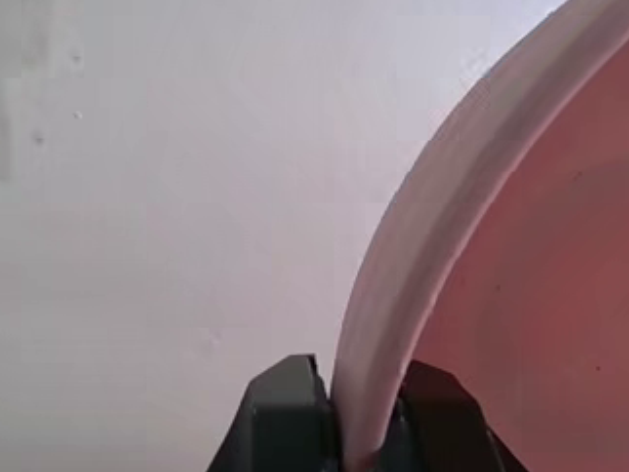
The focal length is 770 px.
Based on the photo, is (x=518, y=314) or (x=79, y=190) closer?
(x=518, y=314)

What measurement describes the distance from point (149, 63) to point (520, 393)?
103 mm

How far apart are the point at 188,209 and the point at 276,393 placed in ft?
0.32

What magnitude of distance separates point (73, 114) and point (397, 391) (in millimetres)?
112

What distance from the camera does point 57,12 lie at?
16.3 centimetres

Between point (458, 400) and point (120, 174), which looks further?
point (120, 174)

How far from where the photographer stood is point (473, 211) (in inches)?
2.66

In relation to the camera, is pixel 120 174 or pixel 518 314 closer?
pixel 518 314

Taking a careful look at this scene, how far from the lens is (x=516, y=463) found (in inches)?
2.77

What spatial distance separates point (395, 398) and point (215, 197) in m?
0.10

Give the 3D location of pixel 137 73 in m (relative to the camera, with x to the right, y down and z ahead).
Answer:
(-0.038, -0.035, 0.168)

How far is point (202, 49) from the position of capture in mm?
175

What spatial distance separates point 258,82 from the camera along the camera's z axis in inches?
7.08

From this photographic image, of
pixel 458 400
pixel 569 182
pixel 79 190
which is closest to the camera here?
pixel 458 400

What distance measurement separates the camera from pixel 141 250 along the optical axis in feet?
0.52

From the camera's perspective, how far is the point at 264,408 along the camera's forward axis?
0.238ft

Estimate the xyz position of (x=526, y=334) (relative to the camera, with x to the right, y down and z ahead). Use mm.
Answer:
(33, 16, 124)

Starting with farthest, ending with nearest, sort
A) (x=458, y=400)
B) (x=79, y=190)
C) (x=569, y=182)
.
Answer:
(x=79, y=190), (x=569, y=182), (x=458, y=400)

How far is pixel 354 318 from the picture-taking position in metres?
0.08

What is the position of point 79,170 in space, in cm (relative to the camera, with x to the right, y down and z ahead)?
(-4.9, -1.3, 15.8)

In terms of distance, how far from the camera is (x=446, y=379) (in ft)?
0.26

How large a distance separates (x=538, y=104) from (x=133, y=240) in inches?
4.30
